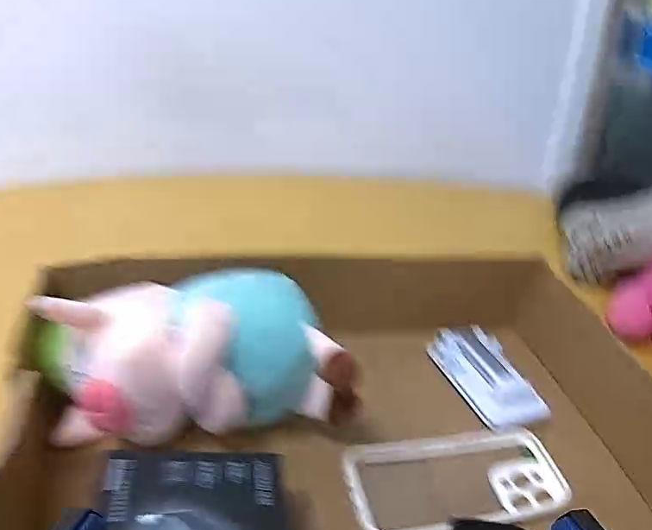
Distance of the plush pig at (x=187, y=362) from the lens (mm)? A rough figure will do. Approx. 298 mm
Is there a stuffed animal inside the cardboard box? Yes, there is.
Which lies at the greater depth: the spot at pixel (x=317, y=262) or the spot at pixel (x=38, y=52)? The spot at pixel (x=38, y=52)
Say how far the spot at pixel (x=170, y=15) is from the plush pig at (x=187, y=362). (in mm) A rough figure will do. Approx. 671 mm
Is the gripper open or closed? The gripper appears to be open, as its visible tips are well apart at the bottom of the photo.
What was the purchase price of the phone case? The price of the phone case cannot be determined from the photo.
